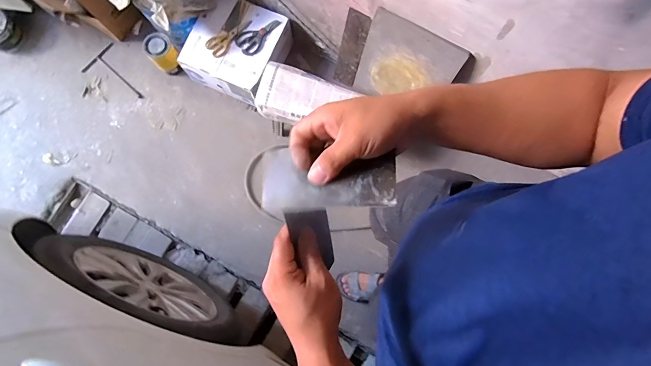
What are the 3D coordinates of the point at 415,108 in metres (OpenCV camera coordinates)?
(0.082, -0.068, 0.314)

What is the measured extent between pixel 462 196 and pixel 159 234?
1235 millimetres

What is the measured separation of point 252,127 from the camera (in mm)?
1413

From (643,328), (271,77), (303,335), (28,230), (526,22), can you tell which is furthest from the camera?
(271,77)

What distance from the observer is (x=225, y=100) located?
1447 millimetres

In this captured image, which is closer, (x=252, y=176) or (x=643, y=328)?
(x=643, y=328)

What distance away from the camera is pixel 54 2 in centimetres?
130.0

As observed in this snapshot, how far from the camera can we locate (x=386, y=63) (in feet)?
3.904

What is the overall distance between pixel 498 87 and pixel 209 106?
52.10 inches

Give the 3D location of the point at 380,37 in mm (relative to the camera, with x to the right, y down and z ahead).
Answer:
(180, -473, 1117)

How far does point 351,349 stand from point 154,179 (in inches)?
40.36

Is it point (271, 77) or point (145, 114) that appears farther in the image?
point (145, 114)

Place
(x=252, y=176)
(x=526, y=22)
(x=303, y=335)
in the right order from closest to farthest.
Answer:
(x=303, y=335)
(x=526, y=22)
(x=252, y=176)

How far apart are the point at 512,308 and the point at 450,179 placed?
40.1cm

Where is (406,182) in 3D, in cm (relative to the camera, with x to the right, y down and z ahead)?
(18.0, -0.1, 75.9)

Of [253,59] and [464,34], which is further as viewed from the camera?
[253,59]

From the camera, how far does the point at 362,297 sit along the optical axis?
1.243 m

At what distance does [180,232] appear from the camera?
135.9cm

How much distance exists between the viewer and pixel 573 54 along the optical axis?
843 millimetres

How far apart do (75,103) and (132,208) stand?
0.535m

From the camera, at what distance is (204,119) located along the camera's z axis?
143.8cm

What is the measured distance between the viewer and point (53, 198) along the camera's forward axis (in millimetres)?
1395

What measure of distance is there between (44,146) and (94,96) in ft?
0.949
